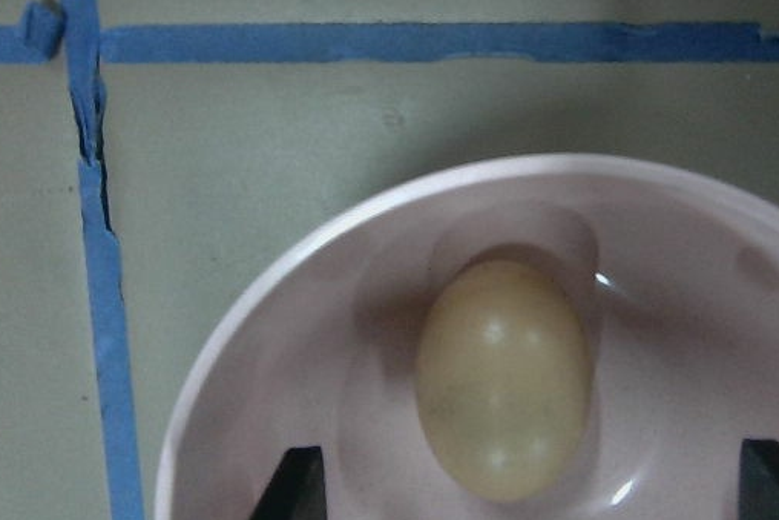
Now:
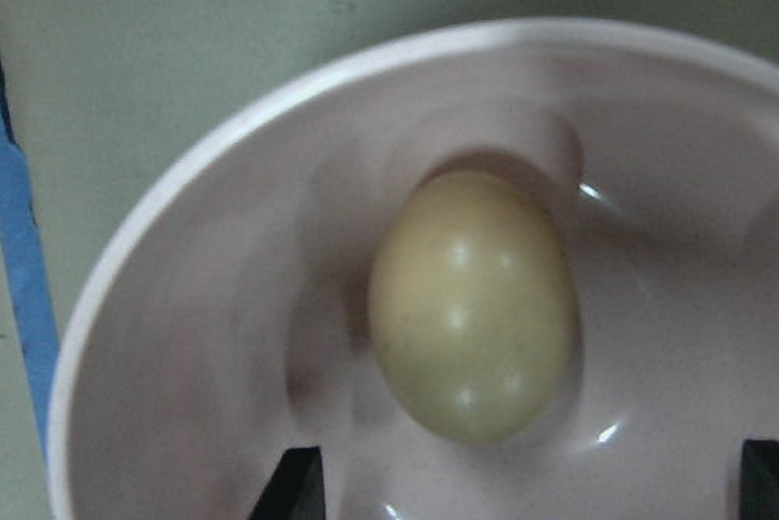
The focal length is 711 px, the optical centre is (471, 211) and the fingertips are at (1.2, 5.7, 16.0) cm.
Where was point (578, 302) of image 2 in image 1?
[595, 375]
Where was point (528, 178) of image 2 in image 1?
[552, 267]
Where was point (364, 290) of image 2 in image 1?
[408, 362]
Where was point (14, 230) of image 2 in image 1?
[104, 304]
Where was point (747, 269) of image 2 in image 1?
[737, 346]
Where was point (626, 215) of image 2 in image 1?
[633, 299]
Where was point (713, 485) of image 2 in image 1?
out of view
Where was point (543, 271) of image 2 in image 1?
[565, 347]
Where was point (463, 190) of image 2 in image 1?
[497, 278]
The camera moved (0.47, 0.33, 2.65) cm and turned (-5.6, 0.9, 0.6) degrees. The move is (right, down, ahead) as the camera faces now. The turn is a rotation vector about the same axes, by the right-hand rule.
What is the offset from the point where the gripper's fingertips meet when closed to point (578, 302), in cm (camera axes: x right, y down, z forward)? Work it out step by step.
In image 1: (595, 375)
Lens distortion: small
Without the rotation = (595, 375) rotated by (5.6, -0.9, -0.6) degrees = (583, 302)
Parallax in x = 583 − 578 = 5 px, too small to triangulate
Depth by eye ≈ 16.7 cm
Right of the camera = (x − centre x) × depth / focal length = (578 − 471) × 16.7 / 711 = 2.5 cm
Down from the camera = (y − centre y) × depth / focal length = (302 − 211) × 16.7 / 711 = 2.1 cm
From the fingertips = (right, down, depth) − fingertips = (2.5, 2.1, 16.7) − (1.2, 5.7, 16.0) = (1.3, -3.6, 0.7) cm
If I closed now, would that point be between the fingertips? no
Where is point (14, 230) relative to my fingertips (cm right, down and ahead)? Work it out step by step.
In image 1: (104, 304)
Lens distortion: small
Without the rotation = (104, 304) rotated by (5.6, -0.9, -0.6) degrees = (93, 238)
Parallax in x = 93 − 14 = 79 px
Pixels from centre = 93 − 471 = -378 px
Depth = (focal length × move right − pixels from centre × move ahead) / parallax = (711 × 0.47 − (-378) × 2.65) / 79 = (334.17 − (-1001.7)) / 79 = 1335.87 / 79 = 16.9 cm
Right of the camera = (x − centre x) × depth / focal length = (14 − 471) × 16.9 / 711 = -10.9 cm
Down from the camera = (y − centre y) × depth / focal length = (230 − 211) × 16.9 / 711 = 0.5 cm
From the fingertips = (right, down, depth) − fingertips = (-10.9, 0.5, 16.9) − (1.2, 5.7, 16.0) = (-12.1, -5.2, 0.9) cm
If I closed now, would that point be between the fingertips? no
